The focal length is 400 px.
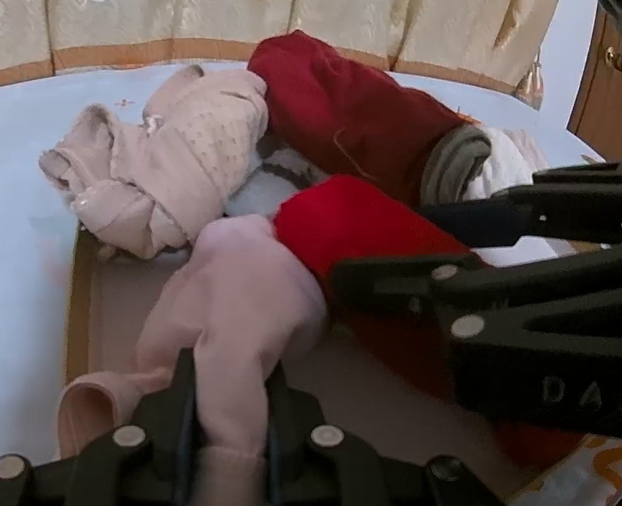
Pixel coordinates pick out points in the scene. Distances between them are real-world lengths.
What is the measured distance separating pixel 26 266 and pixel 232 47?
0.432 meters

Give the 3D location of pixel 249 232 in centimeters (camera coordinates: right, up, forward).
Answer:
(-2.2, 0.7, 13.7)

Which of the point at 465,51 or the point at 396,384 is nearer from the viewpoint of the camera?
the point at 396,384

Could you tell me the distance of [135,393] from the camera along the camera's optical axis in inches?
3.54

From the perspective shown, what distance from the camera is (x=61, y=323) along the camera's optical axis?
142 mm

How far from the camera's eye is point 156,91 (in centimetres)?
19.9

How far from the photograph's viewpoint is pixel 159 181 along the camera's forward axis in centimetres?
15.1

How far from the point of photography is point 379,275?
12.0 centimetres

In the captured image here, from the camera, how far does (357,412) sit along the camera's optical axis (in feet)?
0.457

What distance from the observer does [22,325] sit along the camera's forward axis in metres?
0.135

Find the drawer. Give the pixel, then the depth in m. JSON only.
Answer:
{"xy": [77, 312], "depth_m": 0.125}

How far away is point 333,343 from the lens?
0.162 meters

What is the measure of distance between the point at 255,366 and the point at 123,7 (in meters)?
0.492

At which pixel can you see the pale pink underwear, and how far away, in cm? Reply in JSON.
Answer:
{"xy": [240, 312], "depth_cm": 10.2}

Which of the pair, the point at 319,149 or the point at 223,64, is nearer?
the point at 319,149

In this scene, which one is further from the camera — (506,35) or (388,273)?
(506,35)

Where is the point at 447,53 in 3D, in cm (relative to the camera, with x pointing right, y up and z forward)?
(25.0, 33.4, 58.9)

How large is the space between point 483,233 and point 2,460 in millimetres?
162

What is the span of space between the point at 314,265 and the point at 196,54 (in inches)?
18.01
